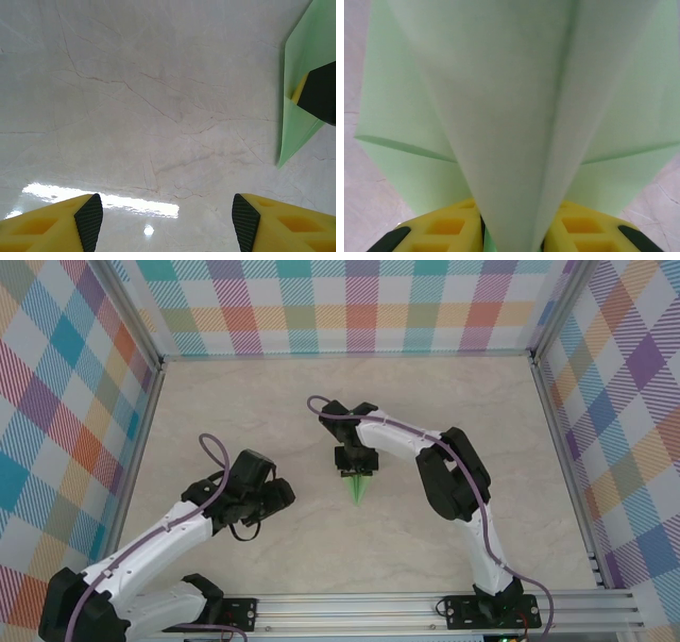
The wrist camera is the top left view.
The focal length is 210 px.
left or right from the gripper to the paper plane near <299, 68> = Right.
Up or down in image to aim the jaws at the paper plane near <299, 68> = Up.
